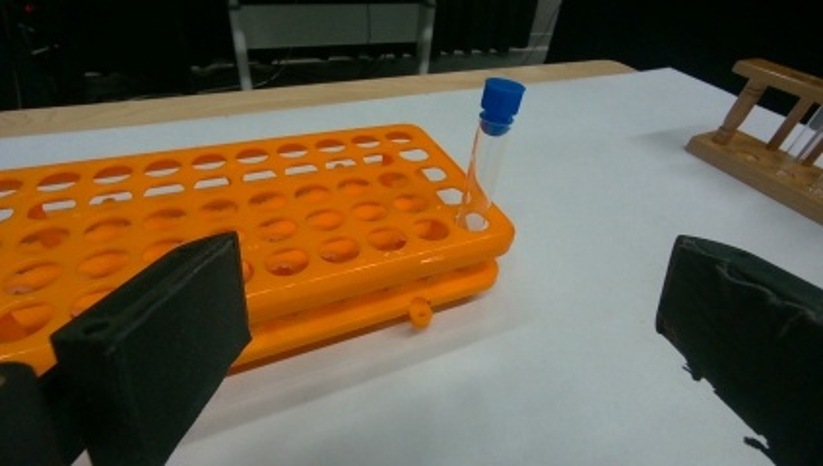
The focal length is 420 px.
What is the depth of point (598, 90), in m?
0.508
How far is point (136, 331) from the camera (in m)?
0.057
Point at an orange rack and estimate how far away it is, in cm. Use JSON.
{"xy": [334, 200], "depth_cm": 21.2}
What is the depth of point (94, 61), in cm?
158.8
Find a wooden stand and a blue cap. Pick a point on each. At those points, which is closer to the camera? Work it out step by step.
Wooden stand: pixel (752, 160), depth ≈ 37.5 cm
Blue cap: pixel (503, 92), depth ≈ 16.4 cm
Depths: 16.4 < 37.5
Closer to the camera: blue cap
